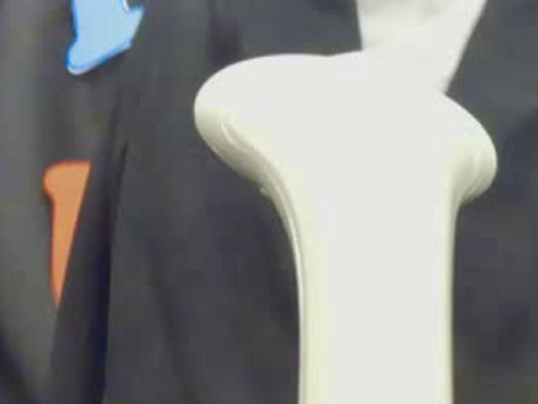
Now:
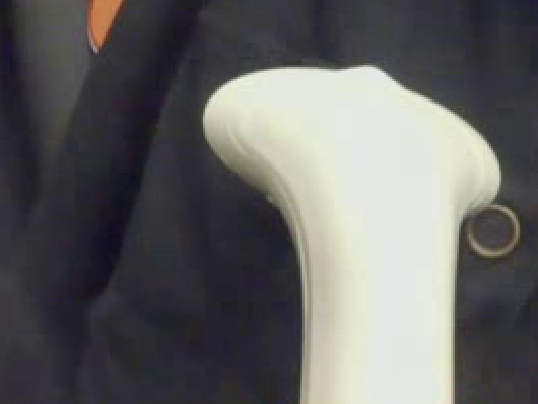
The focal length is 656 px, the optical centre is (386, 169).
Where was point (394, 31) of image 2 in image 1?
out of view
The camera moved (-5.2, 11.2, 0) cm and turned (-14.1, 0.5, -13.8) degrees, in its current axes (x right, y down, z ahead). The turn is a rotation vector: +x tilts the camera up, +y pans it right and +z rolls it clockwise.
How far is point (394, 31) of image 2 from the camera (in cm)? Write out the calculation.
In image 1: out of view, so can't triangulate
Depth by eye ≈ 23.0 cm
